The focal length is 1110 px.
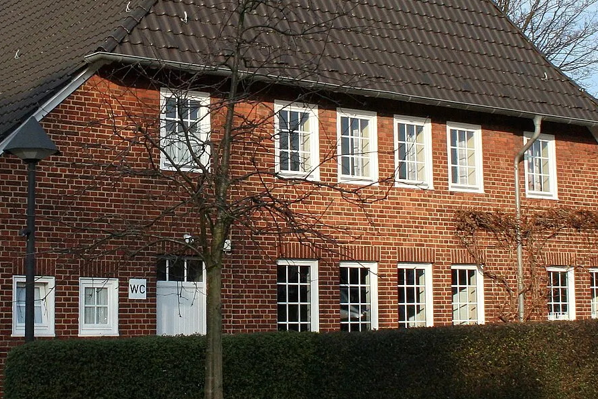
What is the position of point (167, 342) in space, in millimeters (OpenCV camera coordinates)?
(-1379, 1494, 11653)

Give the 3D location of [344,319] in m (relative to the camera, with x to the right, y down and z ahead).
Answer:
(0.70, 1.86, 17.64)

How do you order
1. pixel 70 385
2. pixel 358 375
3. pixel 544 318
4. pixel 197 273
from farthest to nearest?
pixel 544 318 → pixel 197 273 → pixel 358 375 → pixel 70 385

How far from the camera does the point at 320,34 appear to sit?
17.2m

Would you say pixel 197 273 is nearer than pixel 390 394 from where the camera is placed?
No

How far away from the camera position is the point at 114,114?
14.7 meters

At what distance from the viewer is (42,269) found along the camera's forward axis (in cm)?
1458

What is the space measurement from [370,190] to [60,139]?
5312 mm

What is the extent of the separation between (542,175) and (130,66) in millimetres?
9199

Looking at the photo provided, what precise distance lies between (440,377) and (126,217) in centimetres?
474

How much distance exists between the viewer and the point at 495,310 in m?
19.2

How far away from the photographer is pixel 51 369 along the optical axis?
35.7 ft

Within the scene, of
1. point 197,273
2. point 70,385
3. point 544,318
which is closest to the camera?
point 70,385

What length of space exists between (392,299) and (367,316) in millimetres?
512

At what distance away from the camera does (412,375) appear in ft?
45.1

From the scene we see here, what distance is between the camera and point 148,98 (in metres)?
15.6

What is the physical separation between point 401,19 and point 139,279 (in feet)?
22.1

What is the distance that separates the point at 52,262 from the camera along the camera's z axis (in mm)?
14671

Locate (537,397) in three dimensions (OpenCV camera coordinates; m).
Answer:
(3.13, 2.61, 15.38)

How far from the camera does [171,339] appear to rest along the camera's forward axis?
1173 centimetres

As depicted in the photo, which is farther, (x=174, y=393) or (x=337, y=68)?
(x=337, y=68)

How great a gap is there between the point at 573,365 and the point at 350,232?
3758 mm

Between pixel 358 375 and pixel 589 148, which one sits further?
pixel 589 148
